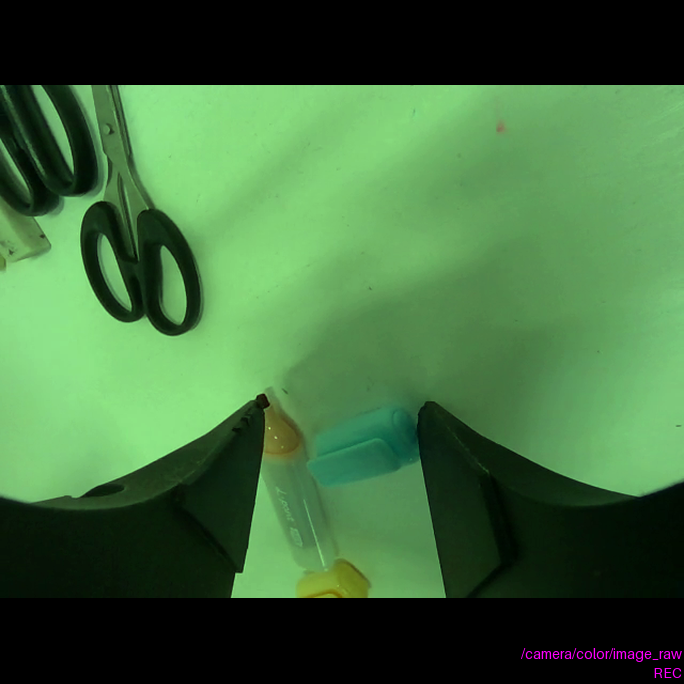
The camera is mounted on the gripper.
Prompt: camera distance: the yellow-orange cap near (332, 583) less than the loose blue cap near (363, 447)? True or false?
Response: False

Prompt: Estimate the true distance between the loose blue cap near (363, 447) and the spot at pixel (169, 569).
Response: 3.4 inches

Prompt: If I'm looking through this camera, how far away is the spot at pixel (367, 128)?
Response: 4.4 inches

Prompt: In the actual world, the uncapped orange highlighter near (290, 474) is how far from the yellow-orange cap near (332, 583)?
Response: 2.7 inches

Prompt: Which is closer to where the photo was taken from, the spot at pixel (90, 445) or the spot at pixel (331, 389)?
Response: The spot at pixel (331, 389)

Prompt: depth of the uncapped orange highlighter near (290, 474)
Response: 7.1 inches

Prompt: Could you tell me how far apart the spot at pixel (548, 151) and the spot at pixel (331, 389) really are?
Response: 4.1 inches

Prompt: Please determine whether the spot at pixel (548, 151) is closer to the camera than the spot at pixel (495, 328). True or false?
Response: True

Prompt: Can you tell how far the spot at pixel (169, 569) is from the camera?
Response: 2.7 inches

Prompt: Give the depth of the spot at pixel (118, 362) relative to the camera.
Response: 8.4 inches

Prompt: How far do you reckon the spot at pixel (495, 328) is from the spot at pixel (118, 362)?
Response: 7.2 inches

